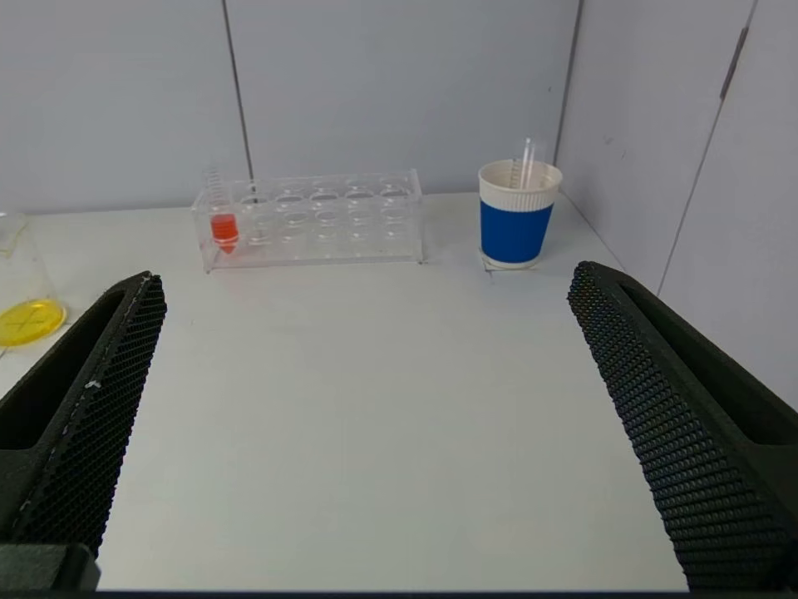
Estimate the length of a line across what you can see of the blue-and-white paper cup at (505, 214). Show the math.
Actual size ≈ 6.3 cm
Endpoints: (480, 215), (550, 213)
Apparent size = √((550 - 480)² + (215 - 213)²) = 70 px
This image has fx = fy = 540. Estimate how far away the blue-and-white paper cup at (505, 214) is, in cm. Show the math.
Distance = focal length · actual size / apparent size = 540 · 6.3 / 70 = 48.6 cm
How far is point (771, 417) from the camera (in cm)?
8.1
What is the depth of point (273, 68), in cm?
64.6
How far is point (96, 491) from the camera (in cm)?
8.8
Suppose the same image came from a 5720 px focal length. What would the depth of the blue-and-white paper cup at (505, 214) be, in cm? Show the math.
Distance = focal length · actual size / apparent size = 5720 · 6.3 / 70 = 514.8 cm
